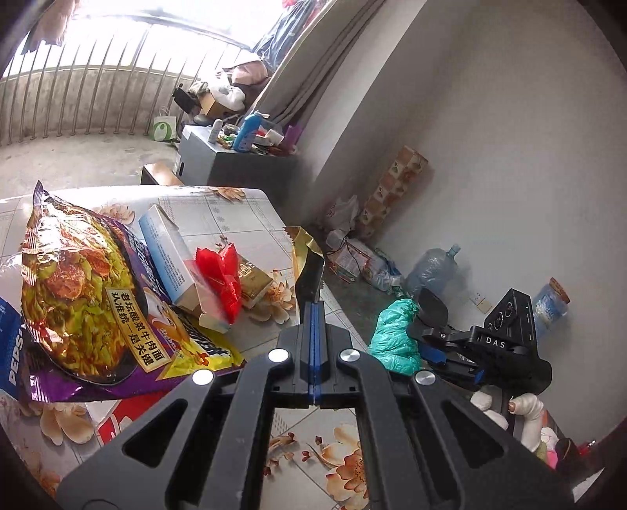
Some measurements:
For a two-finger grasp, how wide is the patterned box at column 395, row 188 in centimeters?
18 cm
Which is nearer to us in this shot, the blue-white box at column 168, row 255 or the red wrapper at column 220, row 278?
The blue-white box
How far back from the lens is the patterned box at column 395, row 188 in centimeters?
148 cm
